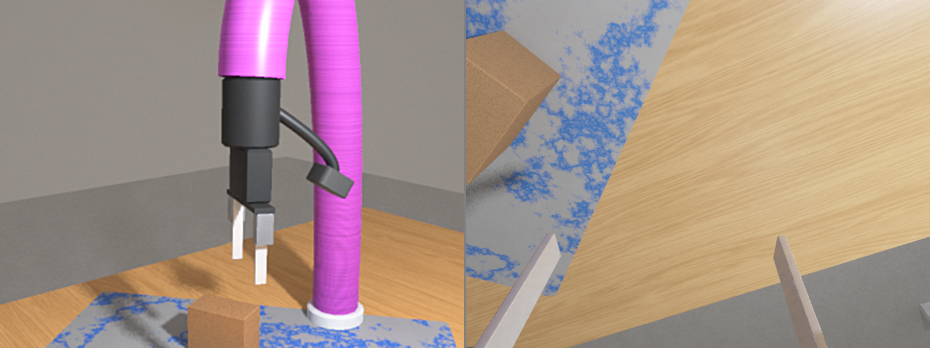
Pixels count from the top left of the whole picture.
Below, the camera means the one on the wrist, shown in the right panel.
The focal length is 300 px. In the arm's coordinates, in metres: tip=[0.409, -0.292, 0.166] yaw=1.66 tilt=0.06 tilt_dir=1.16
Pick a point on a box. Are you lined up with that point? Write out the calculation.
Box: at (500, 95)
Going straight down, the gripper lands at: (672, 102)
Gap right in the picture ≈ -0.109 m
Gap up in the picture ≈ 0.027 m
Picture right, in the arm's axes = (cos(yaw), sin(yaw)) = (cos(1.66), sin(1.66)) = (-0.089, 0.996)
Picture up, in the arm's axes = (-sin(yaw), cos(yaw)) = (-0.996, -0.089)
Move = gap right × picture right + gap up × picture up = -0.109 × (-0.089, 0.996) + 0.027 × (-0.996, -0.089) = (-0.017, -0.111) m
Target = tip + move = (0.409, -0.292) + (-0.017, -0.111) = (0.392, -0.403) m
Distance to move = √((-0.017)² + (-0.111)²) = 0.112 m
Lined up (within 0.02 m)? 0.112 ≥ 0.02, so no
